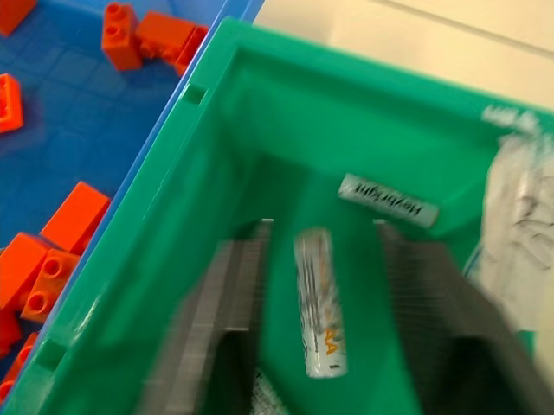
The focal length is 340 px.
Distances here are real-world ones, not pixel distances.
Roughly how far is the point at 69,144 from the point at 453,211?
20.8 cm

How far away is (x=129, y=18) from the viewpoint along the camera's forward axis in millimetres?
200

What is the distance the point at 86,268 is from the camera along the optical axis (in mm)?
96

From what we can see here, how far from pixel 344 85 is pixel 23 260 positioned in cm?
15.9

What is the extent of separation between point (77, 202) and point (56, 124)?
0.066 metres

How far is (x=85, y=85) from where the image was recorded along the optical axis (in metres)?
0.211

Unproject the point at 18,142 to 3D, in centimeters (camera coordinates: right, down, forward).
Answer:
(-15.1, -3.9, 20.1)

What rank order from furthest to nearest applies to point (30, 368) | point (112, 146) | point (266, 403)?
point (112, 146) → point (266, 403) → point (30, 368)

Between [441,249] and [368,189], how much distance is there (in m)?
0.094

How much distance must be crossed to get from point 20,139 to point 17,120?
0.037ft

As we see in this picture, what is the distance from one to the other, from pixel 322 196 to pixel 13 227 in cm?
16.8

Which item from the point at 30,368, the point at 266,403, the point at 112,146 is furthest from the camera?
the point at 112,146

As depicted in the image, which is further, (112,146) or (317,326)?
(112,146)

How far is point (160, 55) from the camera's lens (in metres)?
0.208

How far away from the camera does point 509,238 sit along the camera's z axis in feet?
0.312

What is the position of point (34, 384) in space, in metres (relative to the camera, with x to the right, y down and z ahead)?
(-0.062, 0.046, 0.088)

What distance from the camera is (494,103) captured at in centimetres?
10.5

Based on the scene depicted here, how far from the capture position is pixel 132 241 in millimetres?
100

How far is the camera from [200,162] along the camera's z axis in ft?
0.403

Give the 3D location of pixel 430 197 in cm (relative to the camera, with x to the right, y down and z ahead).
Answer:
(7.3, -0.5, 15.8)

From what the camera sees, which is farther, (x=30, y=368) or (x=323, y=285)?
(x=323, y=285)

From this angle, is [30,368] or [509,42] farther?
[509,42]

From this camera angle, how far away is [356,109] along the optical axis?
0.396ft
